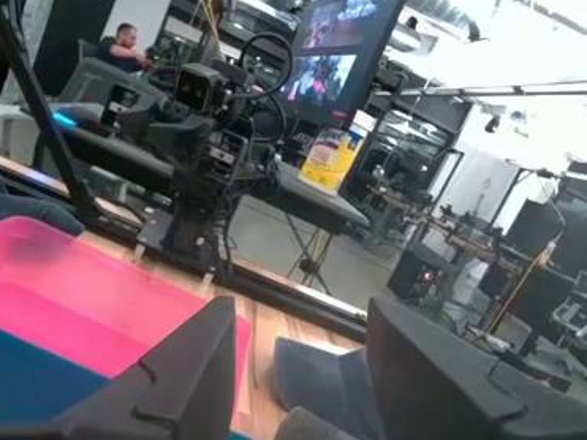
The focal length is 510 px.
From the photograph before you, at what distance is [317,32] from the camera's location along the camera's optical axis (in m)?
1.389

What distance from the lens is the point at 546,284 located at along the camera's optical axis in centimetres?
429.9

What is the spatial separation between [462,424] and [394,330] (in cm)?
2.3

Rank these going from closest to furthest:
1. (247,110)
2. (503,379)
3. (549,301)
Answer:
(503,379)
(247,110)
(549,301)

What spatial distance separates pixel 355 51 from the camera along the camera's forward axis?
3.738 ft

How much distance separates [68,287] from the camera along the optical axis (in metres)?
0.480

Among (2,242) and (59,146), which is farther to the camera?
(59,146)

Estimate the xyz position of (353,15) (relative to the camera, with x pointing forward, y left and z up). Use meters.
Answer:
(1.203, -0.137, 0.474)

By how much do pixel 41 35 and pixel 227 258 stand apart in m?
3.307

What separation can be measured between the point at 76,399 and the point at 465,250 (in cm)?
421.4

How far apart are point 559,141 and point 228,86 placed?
4924 mm

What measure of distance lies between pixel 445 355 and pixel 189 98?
0.569m

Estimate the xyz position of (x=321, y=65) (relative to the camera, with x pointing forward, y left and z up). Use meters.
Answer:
(1.274, -0.067, 0.379)

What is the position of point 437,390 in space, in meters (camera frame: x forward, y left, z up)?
(0.075, -0.021, -0.025)

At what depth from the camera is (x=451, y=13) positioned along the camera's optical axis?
4.423 metres

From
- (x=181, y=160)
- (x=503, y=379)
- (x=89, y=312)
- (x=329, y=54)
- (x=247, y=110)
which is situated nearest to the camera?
(x=503, y=379)

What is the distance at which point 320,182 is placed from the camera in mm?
1228

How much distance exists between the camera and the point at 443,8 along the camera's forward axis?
14.465ft

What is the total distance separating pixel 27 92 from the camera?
657mm

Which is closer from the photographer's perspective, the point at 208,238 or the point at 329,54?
the point at 208,238

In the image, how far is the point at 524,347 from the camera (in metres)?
4.285

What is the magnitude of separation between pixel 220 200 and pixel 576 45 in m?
4.559

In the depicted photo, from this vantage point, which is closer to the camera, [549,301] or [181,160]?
[181,160]
